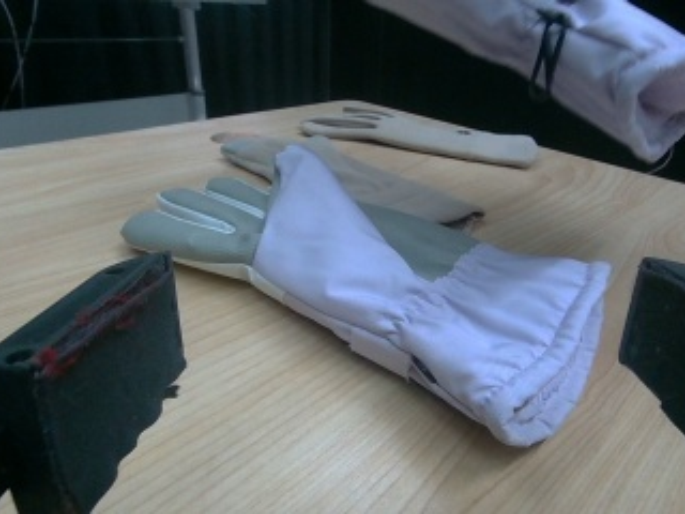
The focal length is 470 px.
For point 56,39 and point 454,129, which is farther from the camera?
point 56,39

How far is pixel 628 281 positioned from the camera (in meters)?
0.260

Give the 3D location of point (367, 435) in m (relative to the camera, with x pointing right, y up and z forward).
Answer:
(0.009, -0.063, 0.163)

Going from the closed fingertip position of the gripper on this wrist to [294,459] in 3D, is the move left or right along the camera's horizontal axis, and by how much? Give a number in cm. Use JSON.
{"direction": "left", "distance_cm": 2.9}

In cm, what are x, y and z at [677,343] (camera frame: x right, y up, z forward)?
(5.8, -1.5, 7.7)

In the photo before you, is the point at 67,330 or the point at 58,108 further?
the point at 58,108

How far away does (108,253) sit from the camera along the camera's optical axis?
0.880 ft

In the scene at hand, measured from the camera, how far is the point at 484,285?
0.669 feet

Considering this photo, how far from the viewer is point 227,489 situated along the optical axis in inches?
5.66

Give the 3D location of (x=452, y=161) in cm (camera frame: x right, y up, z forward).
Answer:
(10.5, 9.1, 44.0)

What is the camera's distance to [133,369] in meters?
0.072

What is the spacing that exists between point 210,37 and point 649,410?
167.7 cm

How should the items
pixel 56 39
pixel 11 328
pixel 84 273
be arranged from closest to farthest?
pixel 11 328 < pixel 84 273 < pixel 56 39

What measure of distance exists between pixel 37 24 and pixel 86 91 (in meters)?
0.209

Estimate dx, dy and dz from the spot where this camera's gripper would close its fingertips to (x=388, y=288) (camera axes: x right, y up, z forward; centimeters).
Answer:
(0.6, -0.5, 8.2)

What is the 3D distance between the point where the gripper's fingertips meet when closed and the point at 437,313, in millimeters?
77

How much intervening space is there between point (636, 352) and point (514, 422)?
0.230 ft

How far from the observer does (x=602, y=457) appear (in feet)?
0.515

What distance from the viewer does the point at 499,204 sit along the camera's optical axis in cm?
35.2

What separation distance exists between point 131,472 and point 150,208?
0.214 meters

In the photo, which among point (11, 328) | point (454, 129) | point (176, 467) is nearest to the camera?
point (176, 467)

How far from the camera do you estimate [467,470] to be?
15.2 centimetres

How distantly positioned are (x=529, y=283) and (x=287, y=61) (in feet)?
5.218

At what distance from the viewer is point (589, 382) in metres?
0.189

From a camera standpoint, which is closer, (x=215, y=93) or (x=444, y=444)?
(x=444, y=444)

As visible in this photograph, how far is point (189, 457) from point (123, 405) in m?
0.095

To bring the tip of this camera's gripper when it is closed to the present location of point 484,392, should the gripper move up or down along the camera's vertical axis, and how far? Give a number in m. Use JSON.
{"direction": "down", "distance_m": 0.036}
